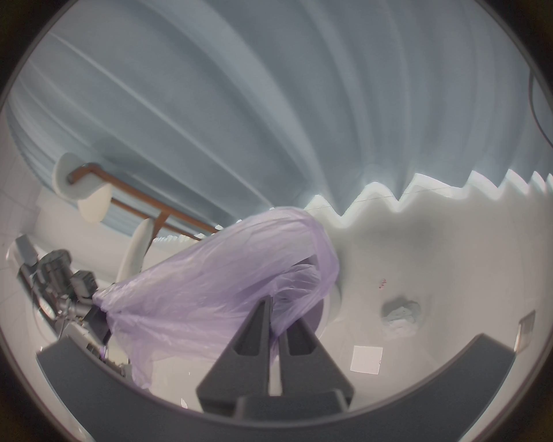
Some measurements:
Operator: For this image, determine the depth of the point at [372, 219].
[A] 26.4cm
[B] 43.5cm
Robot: [B] 43.5cm
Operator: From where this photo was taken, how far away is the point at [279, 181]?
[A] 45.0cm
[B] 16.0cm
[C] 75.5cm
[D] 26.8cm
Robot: [A] 45.0cm
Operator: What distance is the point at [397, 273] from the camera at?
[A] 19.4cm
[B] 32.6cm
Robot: [B] 32.6cm
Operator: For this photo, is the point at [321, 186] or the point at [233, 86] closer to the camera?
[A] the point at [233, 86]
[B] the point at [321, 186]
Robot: [A] the point at [233, 86]
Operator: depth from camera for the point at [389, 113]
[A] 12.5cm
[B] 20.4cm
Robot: [B] 20.4cm
